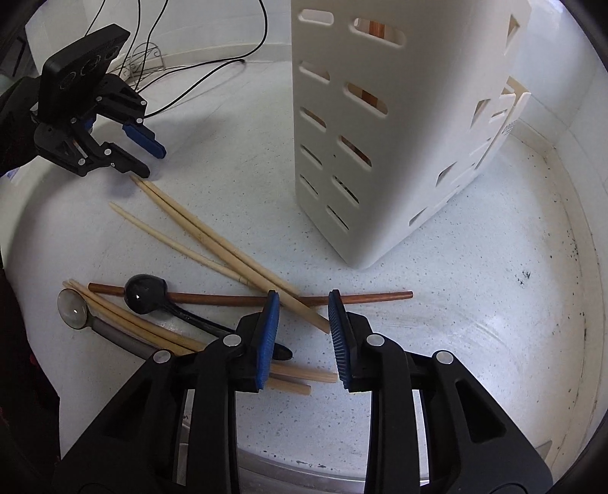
Q: How much farther into the scene does the point at column 371, row 287 lie than the point at column 308, row 146 in mm? Just the number.
A: 32
Q: what depth is the point at column 417, row 202 at
(in mm) Just the number.
A: 89
Q: What distance separates the point at column 380, row 365 from the camera in mm? Just the number.
A: 67
Q: If I'm looking through this camera, how far away is the point at column 260, row 401 in mm? Just the number.
A: 109
Q: How far away does the point at column 364, row 257 sit from the point where this was shot in mm? Just the number.
A: 127
Q: What's the camera's distance to the point at column 132, row 301 in mm? Just the number.
A: 119
